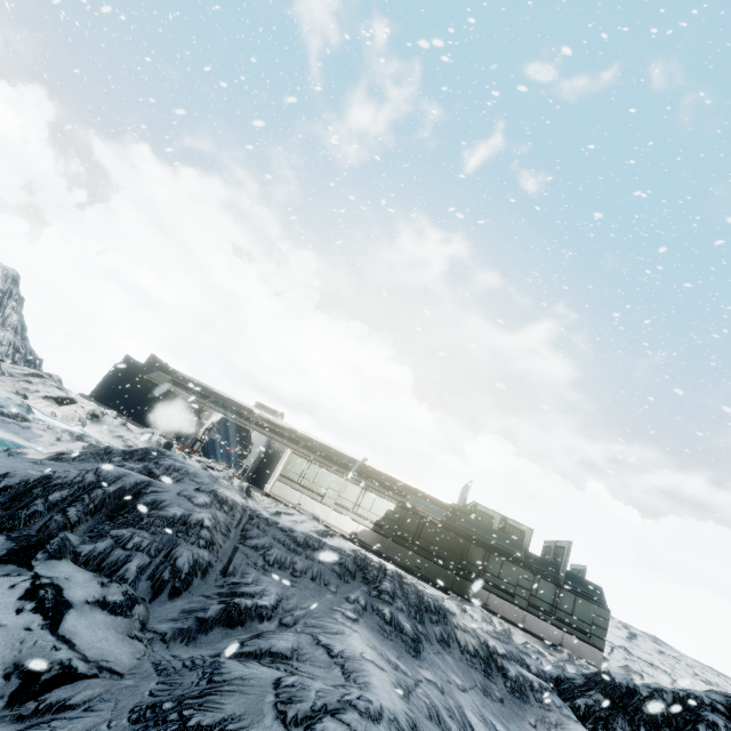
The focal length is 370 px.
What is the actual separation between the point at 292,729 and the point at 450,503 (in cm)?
2244

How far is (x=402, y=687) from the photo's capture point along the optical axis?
3617mm

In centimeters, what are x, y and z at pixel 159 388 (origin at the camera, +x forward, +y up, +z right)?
(2422, -155, -1366)

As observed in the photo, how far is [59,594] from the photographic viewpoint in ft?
10.1

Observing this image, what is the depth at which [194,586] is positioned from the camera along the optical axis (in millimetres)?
4098

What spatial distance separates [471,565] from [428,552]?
2.19m

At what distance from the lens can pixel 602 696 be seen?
7637mm

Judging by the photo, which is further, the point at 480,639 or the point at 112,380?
the point at 112,380

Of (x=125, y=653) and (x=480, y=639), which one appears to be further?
(x=480, y=639)

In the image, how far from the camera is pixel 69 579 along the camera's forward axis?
3.30 m

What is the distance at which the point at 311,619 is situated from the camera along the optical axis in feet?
13.9

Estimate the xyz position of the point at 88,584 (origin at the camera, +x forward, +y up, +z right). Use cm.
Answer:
(335, -201, -254)

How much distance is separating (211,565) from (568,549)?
67.1 ft

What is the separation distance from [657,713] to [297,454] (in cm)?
1770

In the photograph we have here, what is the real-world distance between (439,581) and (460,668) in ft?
49.2

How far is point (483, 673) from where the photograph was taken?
546cm

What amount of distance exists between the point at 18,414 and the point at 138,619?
33.9 ft

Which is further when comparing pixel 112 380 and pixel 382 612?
pixel 112 380

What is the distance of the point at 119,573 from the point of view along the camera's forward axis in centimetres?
370

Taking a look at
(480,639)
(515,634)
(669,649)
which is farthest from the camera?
(669,649)

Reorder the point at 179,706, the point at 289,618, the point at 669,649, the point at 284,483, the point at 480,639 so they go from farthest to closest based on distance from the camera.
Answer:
the point at 669,649 > the point at 284,483 > the point at 480,639 > the point at 289,618 > the point at 179,706

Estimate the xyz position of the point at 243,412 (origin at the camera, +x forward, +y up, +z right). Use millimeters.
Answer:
(24344, -3157, -8102)

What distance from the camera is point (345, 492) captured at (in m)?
20.7
